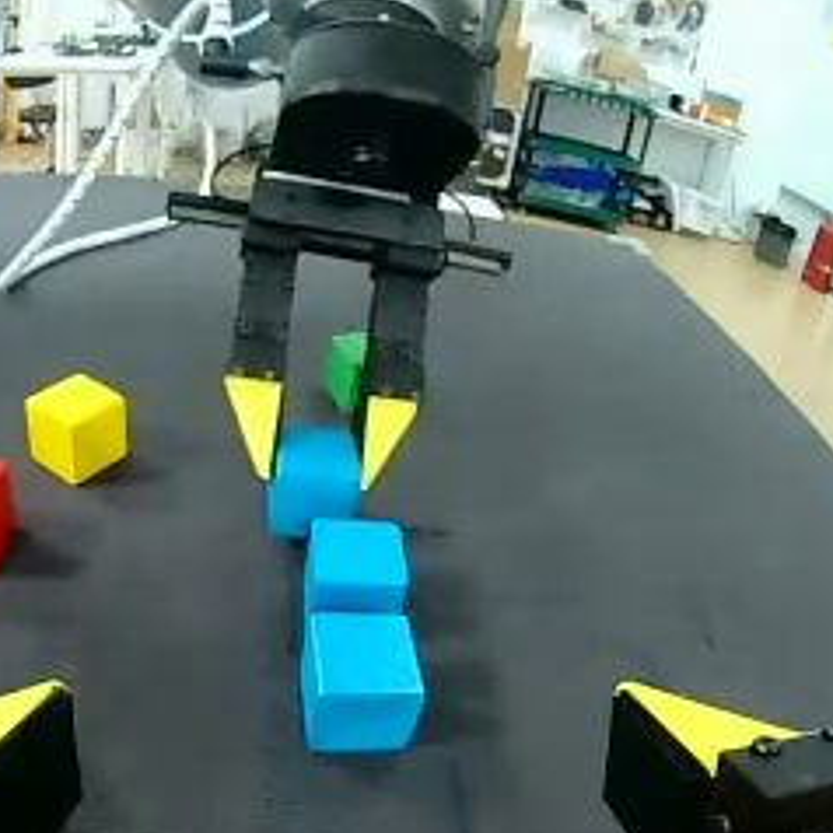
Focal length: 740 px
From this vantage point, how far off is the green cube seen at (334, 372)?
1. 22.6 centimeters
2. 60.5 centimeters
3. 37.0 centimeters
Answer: 3
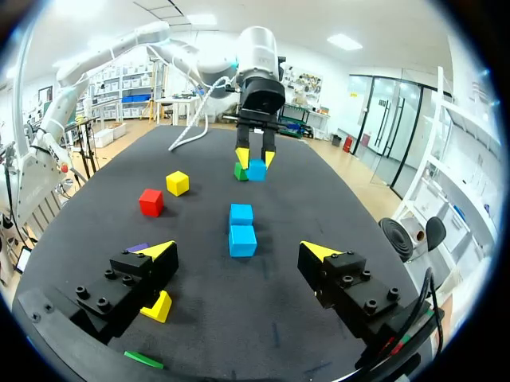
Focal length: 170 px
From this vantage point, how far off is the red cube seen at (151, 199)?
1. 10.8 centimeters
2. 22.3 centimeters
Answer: 2
